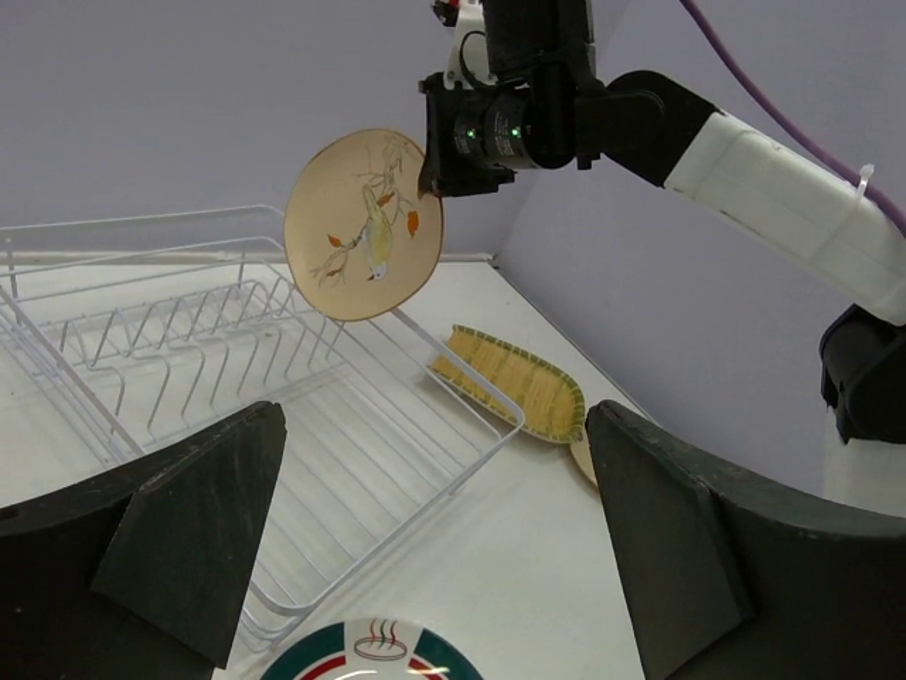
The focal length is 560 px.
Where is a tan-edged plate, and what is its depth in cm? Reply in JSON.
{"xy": [363, 240], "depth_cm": 57.5}
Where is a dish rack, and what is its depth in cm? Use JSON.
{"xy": [149, 343], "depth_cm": 56.4}
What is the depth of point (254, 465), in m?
0.129
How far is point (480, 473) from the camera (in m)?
0.619
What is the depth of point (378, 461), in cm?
57.1
